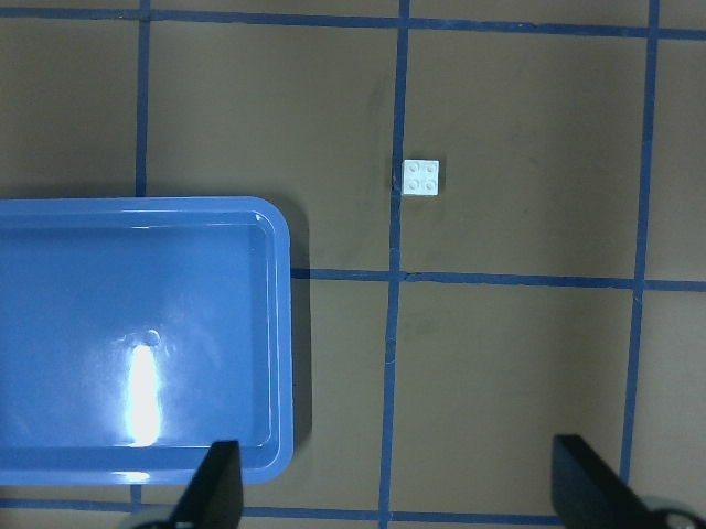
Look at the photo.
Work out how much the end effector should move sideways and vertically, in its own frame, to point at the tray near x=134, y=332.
Left by 22.9 cm, down by 4.6 cm
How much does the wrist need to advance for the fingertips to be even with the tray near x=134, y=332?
33.6 cm
